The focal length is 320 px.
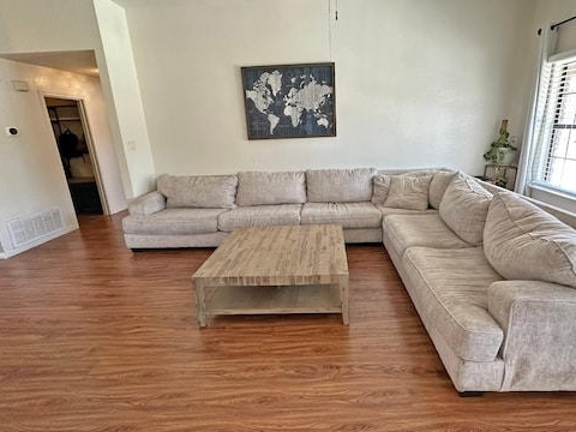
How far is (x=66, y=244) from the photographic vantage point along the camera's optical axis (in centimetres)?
420

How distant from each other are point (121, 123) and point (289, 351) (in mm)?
3264

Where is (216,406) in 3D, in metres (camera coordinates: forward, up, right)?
(1.60, -0.93, -0.34)

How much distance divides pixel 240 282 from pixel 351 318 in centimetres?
79

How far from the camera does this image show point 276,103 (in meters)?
3.95

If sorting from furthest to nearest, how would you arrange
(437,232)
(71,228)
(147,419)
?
(71,228) → (437,232) → (147,419)

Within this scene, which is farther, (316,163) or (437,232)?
(316,163)

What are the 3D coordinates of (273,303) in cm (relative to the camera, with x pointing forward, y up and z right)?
(224, -61, -9)

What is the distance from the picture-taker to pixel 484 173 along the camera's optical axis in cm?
386

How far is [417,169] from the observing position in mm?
3893

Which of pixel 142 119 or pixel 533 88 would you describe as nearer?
pixel 533 88

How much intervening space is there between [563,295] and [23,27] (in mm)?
5235

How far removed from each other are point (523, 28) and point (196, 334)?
15.0 ft

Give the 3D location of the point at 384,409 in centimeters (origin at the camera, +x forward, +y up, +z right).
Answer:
(145, -91, 46)

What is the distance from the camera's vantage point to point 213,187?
385 cm

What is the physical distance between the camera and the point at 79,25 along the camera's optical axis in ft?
11.7

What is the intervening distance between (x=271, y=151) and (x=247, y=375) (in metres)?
2.94

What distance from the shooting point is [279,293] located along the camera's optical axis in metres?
2.37

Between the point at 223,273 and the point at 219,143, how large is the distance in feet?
8.24

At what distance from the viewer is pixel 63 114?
5.71m

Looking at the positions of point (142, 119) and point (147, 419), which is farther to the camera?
point (142, 119)

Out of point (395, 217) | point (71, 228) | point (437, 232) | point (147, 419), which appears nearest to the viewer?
point (147, 419)

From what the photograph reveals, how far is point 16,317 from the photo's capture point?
2.60 metres
